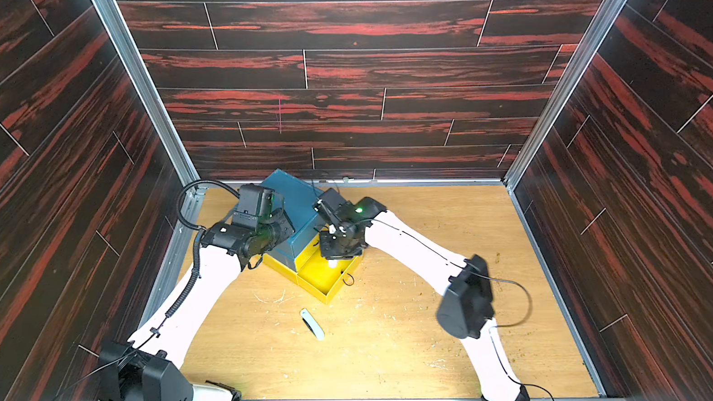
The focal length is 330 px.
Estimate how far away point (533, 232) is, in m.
1.147
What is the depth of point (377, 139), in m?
1.103
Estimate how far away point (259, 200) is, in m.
0.611
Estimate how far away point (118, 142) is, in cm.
85.5
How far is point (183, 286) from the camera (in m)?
0.481
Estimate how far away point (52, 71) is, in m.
0.676
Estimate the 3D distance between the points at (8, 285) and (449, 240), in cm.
106.4
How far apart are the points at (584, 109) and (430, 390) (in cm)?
83.9
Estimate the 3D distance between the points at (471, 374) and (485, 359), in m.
0.274
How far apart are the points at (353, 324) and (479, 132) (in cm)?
73.1
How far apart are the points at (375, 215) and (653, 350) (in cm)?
66.2
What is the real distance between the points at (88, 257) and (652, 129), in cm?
125.6
